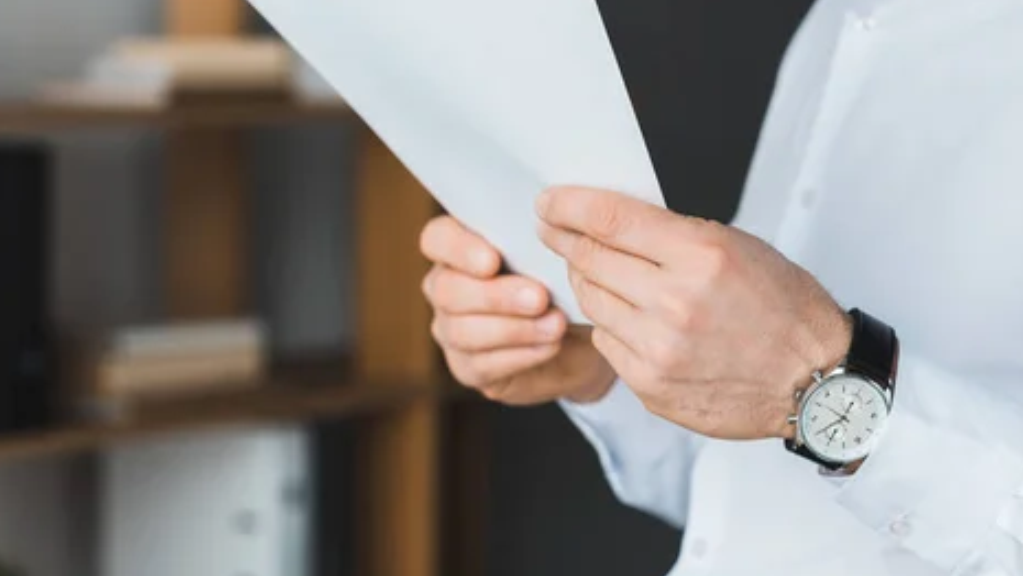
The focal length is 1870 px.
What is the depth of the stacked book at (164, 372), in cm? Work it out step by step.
Edge pixels: (65, 384), (267, 340)
Actual size ≈ 32.3 cm
Size in pixels = √((267 − 65)² + (384 − 340)²) = 207 px
Depth = focal length × actual size ÷ size in pixels = 1870 × 32.3 ÷ 207 = 291.8 cm
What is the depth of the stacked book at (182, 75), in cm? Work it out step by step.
Edge pixels: (41, 88), (293, 88)
Actual size ≈ 39.2 cm
Size in pixels = 293 − 41 = 252 px
Depth = focal length × actual size ÷ size in pixels = 1870 × 39.2 ÷ 252 = 290.9 cm
